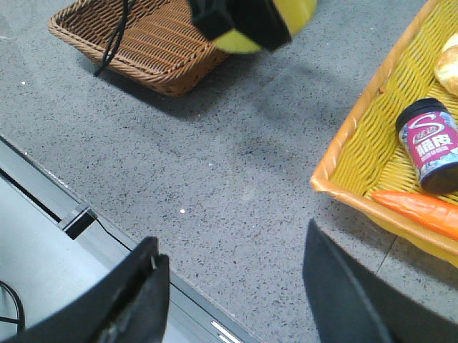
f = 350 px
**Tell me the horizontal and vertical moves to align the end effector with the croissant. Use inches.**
Shift it 9.1 inches right and 1.2 inches up.

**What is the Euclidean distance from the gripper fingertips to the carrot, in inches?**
roughly 9.2 inches

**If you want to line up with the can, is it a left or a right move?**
I'd say right.

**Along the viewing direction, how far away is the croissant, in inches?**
The depth is 15.1 inches.

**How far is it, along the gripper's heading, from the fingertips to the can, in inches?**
Roughly 8.3 inches.

